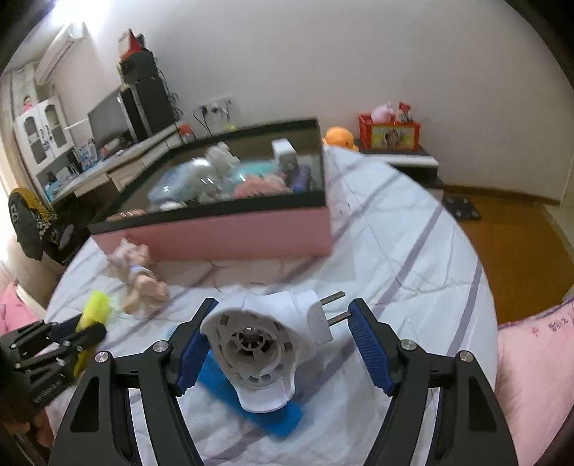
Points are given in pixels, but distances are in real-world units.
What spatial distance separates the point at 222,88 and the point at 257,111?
10.64 inches

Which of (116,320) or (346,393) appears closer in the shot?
(346,393)

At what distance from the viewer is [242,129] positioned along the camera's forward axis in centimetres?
32.4

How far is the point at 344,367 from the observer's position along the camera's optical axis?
10.7cm

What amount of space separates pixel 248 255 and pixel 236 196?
51mm

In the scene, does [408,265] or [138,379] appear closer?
[138,379]

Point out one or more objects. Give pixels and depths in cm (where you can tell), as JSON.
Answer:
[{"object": "red crate", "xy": [389, 131], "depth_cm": 95.0}, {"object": "white plug adapter", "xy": [258, 344], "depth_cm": 8.6}, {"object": "pink pillow", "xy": [531, 376]}]

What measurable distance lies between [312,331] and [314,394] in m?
0.043

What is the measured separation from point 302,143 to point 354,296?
10.43 inches

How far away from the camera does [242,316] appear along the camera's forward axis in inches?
3.31

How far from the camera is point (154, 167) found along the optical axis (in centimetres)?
31.9

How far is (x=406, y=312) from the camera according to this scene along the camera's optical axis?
12.1 cm

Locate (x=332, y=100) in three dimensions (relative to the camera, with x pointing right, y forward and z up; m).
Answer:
(0.294, 1.065, 0.847)

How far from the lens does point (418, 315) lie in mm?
117

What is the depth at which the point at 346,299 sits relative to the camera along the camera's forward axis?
140 mm

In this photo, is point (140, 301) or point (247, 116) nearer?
point (140, 301)

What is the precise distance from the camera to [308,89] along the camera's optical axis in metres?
1.039

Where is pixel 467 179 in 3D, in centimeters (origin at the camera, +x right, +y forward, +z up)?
(143.5, 120.6, 50.9)
